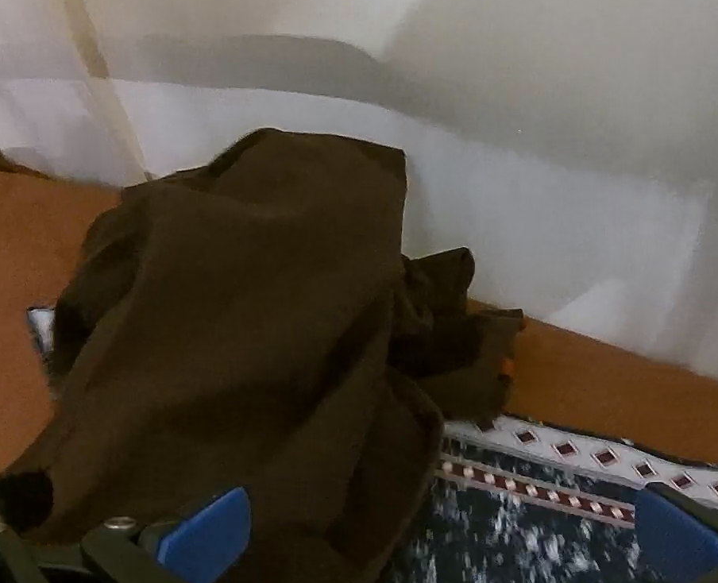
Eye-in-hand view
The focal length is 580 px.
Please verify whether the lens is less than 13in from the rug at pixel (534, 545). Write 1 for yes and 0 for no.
1
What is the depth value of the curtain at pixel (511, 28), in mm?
About 264mm
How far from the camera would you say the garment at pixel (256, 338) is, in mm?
About 268mm
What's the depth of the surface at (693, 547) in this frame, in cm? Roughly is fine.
About 8cm
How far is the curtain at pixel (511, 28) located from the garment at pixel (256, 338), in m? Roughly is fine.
About 0.19m
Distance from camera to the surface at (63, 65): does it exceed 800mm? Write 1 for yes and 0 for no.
0
